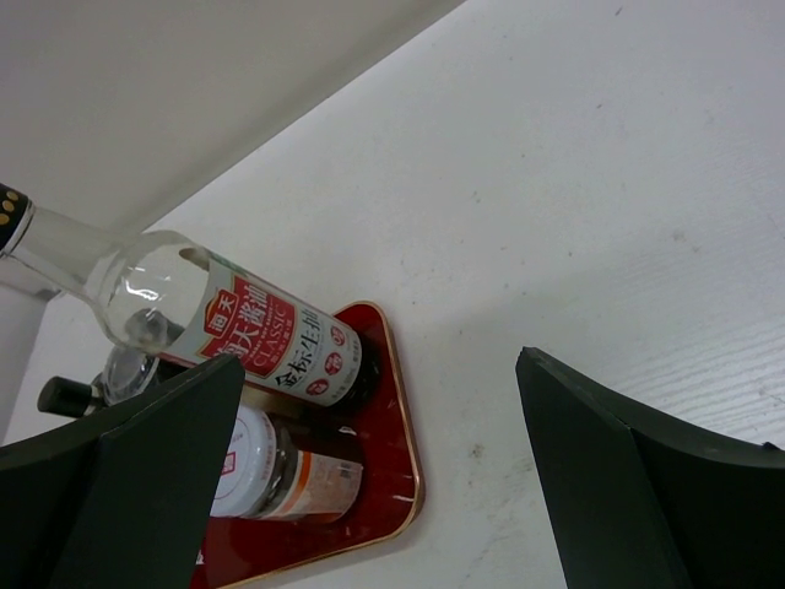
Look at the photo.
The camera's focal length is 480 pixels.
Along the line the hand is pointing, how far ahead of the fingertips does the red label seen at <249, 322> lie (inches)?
3.0 in
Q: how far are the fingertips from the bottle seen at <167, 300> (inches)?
5.3 in
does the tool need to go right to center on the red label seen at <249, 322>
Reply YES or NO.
NO
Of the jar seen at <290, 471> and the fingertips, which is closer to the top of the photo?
the fingertips
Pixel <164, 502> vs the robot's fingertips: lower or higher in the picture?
lower
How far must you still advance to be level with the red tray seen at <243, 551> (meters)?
0.005 m
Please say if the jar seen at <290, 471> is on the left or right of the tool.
left
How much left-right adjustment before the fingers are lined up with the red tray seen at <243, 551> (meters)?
left 0.108 m
